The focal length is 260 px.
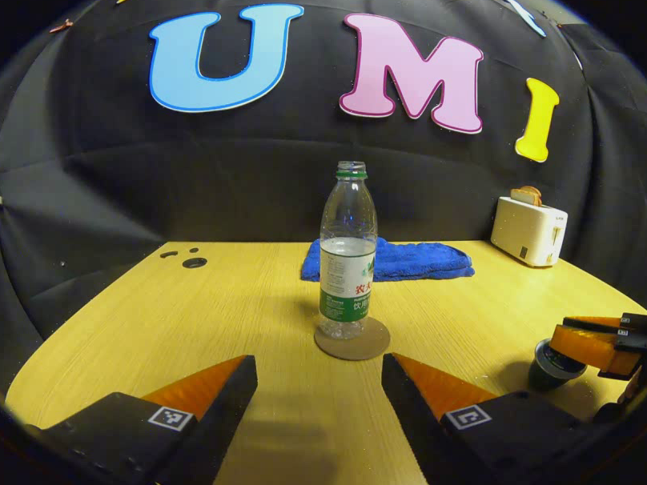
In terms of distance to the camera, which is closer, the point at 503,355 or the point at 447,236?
the point at 503,355

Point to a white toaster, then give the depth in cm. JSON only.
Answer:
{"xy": [528, 230], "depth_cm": 48.4}

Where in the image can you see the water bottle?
[348, 254]

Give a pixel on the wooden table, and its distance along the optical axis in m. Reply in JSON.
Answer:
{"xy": [247, 302], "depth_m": 0.374}

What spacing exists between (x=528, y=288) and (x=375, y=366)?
392mm

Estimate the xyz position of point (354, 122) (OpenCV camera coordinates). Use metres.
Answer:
(0.064, -0.272, 0.461)

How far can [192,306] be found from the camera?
0.35 metres

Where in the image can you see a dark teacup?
(548, 367)

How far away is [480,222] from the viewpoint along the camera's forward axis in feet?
2.04

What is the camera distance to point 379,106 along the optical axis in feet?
1.45

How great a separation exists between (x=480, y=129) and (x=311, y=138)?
413mm

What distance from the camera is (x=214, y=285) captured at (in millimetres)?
415

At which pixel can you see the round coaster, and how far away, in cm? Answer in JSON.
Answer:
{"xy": [353, 346], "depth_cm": 28.6}

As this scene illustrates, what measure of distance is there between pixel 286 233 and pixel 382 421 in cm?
47.9

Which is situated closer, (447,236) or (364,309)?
(364,309)

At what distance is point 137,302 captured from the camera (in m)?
0.33

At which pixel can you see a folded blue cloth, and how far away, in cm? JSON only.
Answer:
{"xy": [407, 260], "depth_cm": 47.8}

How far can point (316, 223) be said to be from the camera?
57.7 cm

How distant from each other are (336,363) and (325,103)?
0.50 meters

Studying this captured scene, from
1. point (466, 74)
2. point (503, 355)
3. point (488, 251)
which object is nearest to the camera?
point (503, 355)

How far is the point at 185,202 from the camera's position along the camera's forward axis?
51.2cm

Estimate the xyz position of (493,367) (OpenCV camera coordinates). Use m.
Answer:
(0.210, 0.173, 0.226)

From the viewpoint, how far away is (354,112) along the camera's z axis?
444 millimetres
